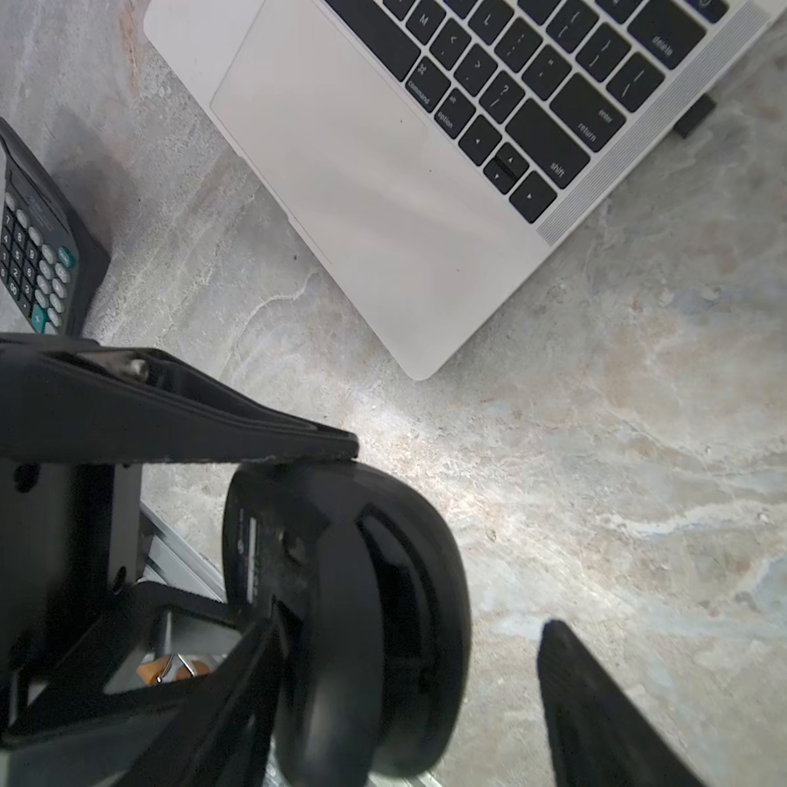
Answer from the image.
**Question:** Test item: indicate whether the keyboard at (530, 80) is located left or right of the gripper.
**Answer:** right

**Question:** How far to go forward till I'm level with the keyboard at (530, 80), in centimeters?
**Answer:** 18.2 centimeters

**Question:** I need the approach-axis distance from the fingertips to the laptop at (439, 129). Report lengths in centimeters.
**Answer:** 19.6 centimeters

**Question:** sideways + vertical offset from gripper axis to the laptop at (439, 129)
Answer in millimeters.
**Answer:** 11 millimeters right; 100 millimeters up

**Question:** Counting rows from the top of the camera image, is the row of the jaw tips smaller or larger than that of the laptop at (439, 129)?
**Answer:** larger

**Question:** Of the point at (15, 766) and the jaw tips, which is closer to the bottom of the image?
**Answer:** the point at (15, 766)

